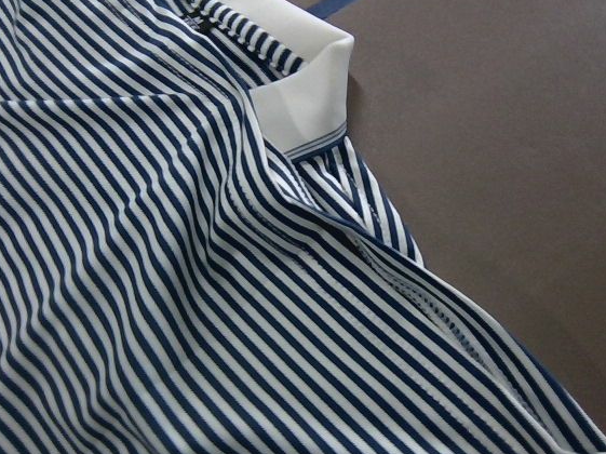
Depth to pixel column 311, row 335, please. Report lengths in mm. I'd estimate 190 mm.
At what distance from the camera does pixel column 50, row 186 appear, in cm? It's about 22.5 cm away.
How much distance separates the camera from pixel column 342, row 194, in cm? 20.5 cm, roughly.
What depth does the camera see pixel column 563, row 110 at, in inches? I'd say 8.2 in.
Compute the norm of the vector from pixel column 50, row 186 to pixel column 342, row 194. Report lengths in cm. Around 13.0 cm.
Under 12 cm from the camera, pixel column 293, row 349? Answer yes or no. no
